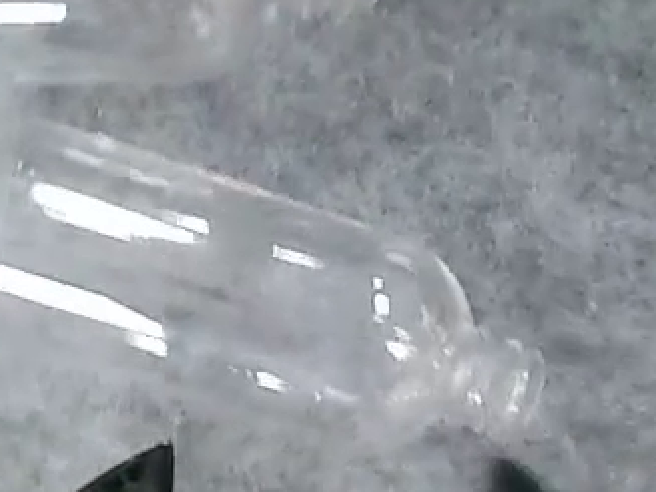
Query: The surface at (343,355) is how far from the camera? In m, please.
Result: 0.195m.
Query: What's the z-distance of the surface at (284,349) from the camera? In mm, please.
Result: 194mm.
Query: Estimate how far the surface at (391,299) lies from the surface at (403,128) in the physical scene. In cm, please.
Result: 3.6cm.
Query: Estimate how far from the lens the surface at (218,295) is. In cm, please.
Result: 19.0cm.
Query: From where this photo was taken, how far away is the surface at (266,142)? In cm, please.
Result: 18.2cm.
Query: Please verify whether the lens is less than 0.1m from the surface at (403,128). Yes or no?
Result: No.
